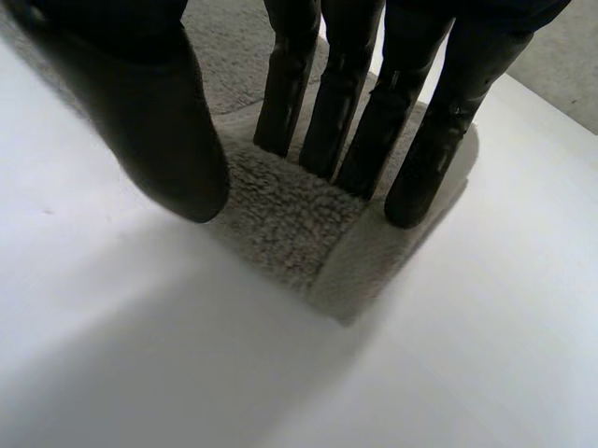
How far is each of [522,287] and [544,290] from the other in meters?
0.017

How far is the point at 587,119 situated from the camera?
1.657 feet

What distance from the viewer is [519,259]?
21.0cm

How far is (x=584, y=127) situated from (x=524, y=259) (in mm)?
422

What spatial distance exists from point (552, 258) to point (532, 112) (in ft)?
1.012

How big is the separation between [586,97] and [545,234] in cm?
39.0

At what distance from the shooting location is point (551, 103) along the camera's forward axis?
0.522m

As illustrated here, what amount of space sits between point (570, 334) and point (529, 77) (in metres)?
0.474

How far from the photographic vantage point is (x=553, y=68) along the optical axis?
506 mm

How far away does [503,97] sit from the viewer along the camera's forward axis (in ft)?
1.475

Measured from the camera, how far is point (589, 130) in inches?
19.99

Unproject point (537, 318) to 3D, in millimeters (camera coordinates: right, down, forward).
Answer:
(123, 50, 185)

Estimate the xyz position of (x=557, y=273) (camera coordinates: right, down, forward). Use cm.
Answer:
(15.5, 3.1, 21.6)

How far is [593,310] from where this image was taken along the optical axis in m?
0.208

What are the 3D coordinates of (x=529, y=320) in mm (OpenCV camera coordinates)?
(116, 50, 182)

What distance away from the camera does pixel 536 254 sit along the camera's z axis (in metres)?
0.220

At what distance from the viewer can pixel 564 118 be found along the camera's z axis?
0.498 m
